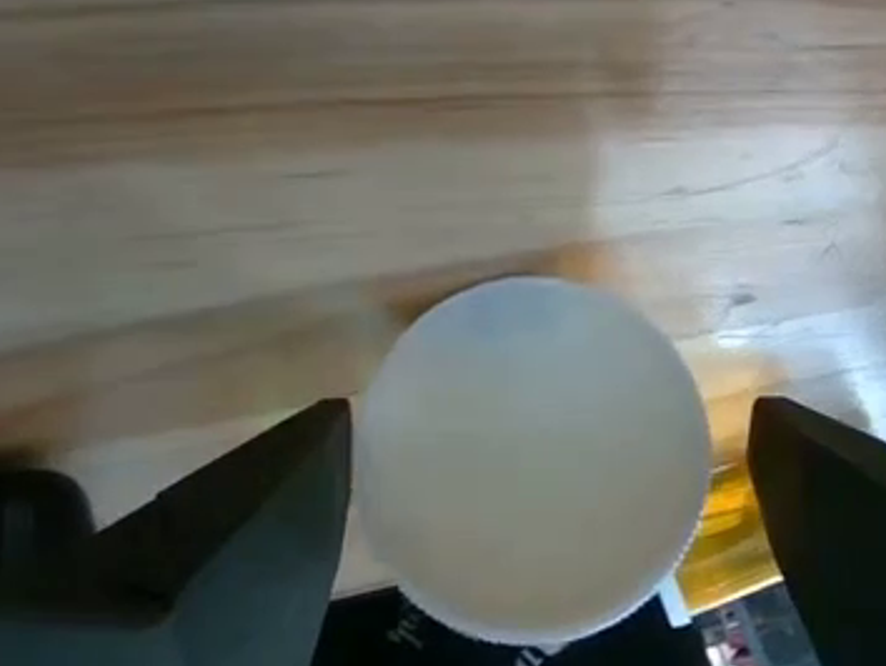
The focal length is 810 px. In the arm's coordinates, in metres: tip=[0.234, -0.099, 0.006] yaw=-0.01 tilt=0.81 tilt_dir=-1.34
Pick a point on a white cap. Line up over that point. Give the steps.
White cap: at (529, 451)
Spot straight below the gripper: (560, 427)
Offset right in the image ≈ -0.005 m
Offset up in the image ≈ 0.004 m
Image right, in the arm's axes = (cos(yaw), sin(yaw)) = (cos(-0.01), sin(-0.01)) = (1.000, -0.010)
Image up, in the arm's axes = (-sin(yaw), cos(yaw)) = (0.010, 1.000)
Move = offset right * image right + offset up * image up = -0.005 * (1.000, -0.010) + 0.004 * (0.010, 1.000) = (-0.005, 0.004) m
New position = tip + move = (0.234, -0.099) + (-0.005, 0.004) = (0.229, -0.095) m
Length of the move = sqrt((-0.005)^2 + 0.004^2) = 0.006 m
Lined up before moving (within 0.02 m)? 0.006 < 0.02, so yes
